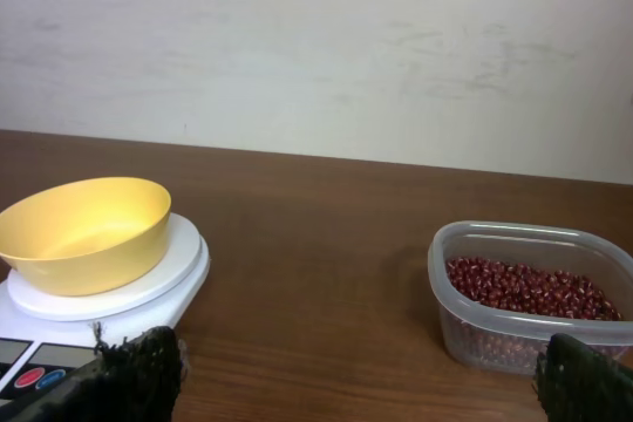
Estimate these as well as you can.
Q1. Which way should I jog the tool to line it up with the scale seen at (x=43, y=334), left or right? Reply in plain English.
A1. For alignment with the scale seen at (x=43, y=334), the direction of travel is left.

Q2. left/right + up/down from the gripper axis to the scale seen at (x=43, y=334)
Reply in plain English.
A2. To center the scale seen at (x=43, y=334) on the tool axis, the gripper moves 22.9 centimeters left and 12.0 centimeters down.

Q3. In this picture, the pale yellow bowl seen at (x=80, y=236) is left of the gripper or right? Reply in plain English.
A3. The pale yellow bowl seen at (x=80, y=236) lies to the gripper's left.

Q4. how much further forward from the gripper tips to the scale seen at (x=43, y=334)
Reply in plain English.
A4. The axial distance from the jaws to the scale seen at (x=43, y=334) is 13.3 centimeters.

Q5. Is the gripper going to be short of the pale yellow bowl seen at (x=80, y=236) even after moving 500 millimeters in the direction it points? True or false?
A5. false

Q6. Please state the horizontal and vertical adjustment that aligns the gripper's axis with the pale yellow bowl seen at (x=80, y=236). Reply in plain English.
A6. In the end effector's frame, pointing the fingers straight at the pale yellow bowl seen at (x=80, y=236) calls for a shift of 25.2 centimeters left and 8.8 centimeters down.

